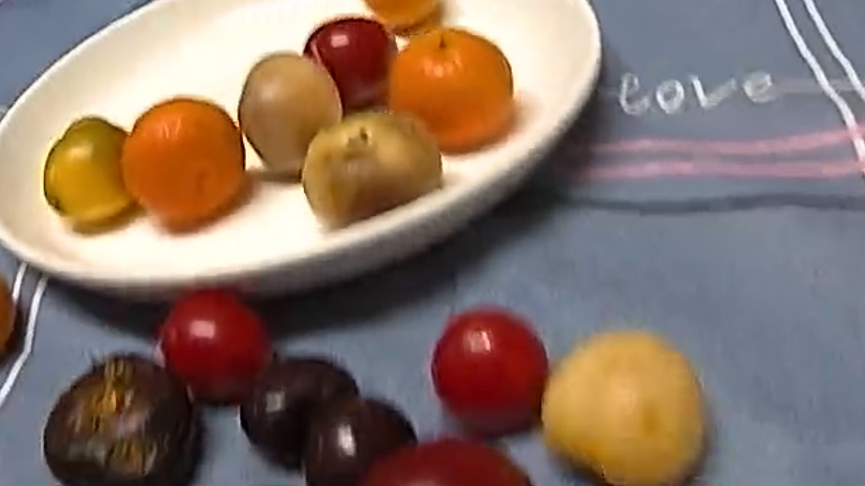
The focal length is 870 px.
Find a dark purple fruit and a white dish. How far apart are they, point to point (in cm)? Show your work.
Dark purple fruit: at (294, 386), depth ≈ 22.2 cm
White dish: at (192, 43), depth ≈ 42.3 cm
Offset across the image ≈ 16.0 cm
Depth offset = 42.3 − 22.2 = 20.1 cm
Total distance = √(offset across the image² + depth offset²) = √(16.0² + 20.1²) = 25.7 cm
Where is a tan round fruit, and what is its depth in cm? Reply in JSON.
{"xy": [624, 413], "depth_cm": 18.2}
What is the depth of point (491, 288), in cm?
26.0
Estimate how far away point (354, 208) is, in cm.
26.8
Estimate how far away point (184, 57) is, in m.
0.420
